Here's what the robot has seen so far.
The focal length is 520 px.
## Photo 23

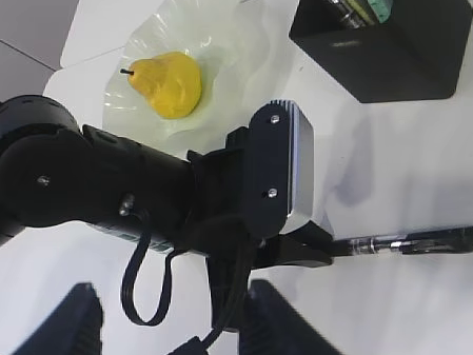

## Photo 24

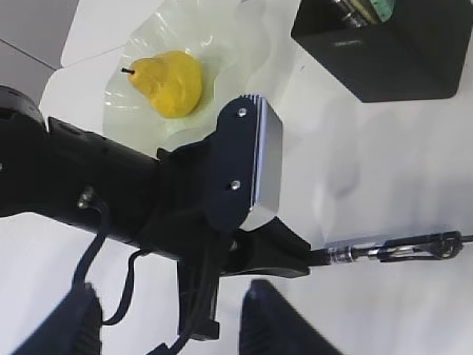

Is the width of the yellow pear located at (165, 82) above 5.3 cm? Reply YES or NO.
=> YES.
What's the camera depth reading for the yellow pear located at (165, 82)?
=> 54.9 cm.
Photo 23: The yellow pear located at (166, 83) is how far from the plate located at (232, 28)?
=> 9.3 cm.
